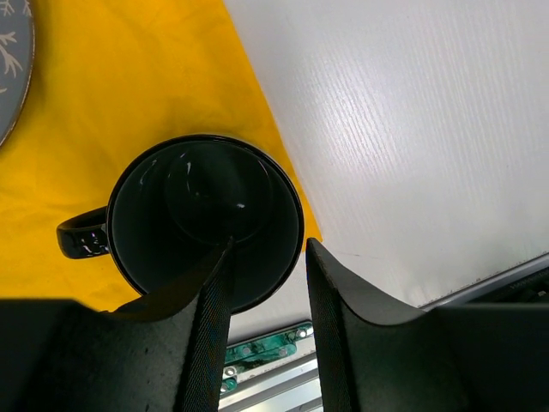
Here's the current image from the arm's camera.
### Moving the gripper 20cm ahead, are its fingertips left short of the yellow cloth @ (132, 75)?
no

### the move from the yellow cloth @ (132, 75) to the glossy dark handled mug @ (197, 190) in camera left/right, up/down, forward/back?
4.1cm right; 7.3cm down; 0.0cm forward

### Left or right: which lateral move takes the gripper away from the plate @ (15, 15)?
right

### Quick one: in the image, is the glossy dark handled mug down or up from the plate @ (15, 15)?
down

